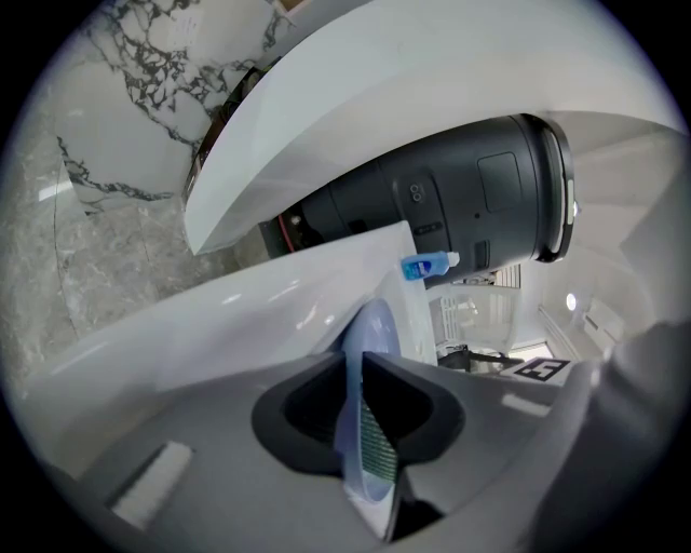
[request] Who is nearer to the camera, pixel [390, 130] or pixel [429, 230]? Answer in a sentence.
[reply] That would be pixel [390, 130].
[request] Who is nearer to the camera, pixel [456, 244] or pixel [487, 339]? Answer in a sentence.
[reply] That would be pixel [456, 244].
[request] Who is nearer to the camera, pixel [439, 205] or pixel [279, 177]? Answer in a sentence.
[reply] That would be pixel [279, 177].
